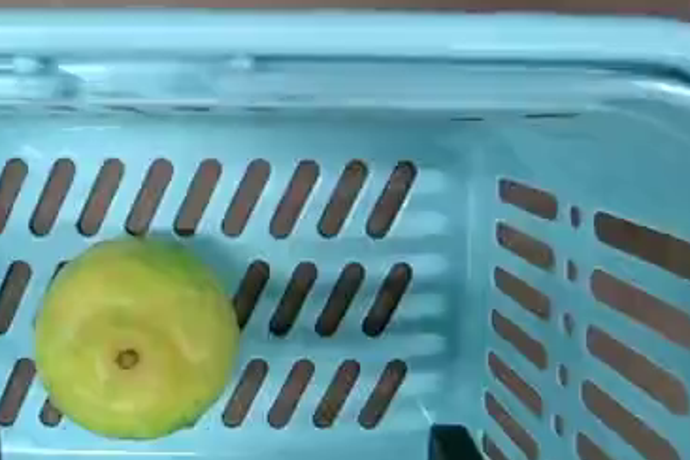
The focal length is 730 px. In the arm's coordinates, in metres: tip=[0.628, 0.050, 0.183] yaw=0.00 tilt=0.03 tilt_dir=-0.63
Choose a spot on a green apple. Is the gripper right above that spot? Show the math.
Green apple: at (136, 336)
Where the gripper would land: (236, 251)
Offset right in the image ~ -0.036 m
Offset up in the image ~ -0.018 m
Image right, in the arm's axes = (cos(yaw), sin(yaw)) = (cos(0.00), sin(0.00)) = (1.000, 0.000)
Image up, in the arm's axes = (-sin(yaw), cos(yaw)) = (0.000, 1.000)
Move = offset right * image right + offset up * image up = -0.036 * (1.000, 0.000) + (-0.018) * (0.000, 1.000) = (-0.036, -0.018) m
Goal = tip + move = (0.628, 0.050) + (-0.036, -0.018) = (0.592, 0.032) m
Length of the move = sqrt((-0.036)**2 + (-0.018)**2) = 0.040 m
Lined up (within 0.02 m)? 0.040 >= 0.02, so no
